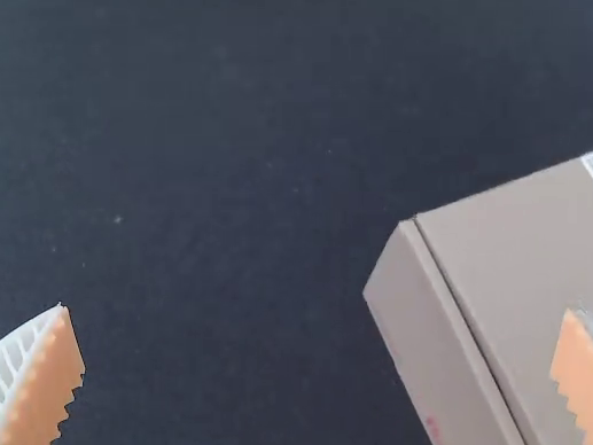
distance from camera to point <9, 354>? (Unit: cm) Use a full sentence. The camera sees point <9, 354> at a depth of 10.4 cm.
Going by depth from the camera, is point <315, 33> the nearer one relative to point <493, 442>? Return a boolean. False
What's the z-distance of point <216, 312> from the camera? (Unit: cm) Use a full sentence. Looking through the camera, point <216, 312> is about 31.6 cm away.
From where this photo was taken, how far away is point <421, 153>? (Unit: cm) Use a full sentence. The distance from the camera to point <421, 153> is 36.9 cm.
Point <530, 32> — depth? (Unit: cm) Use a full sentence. Point <530, 32> has a depth from the camera of 42.7 cm.
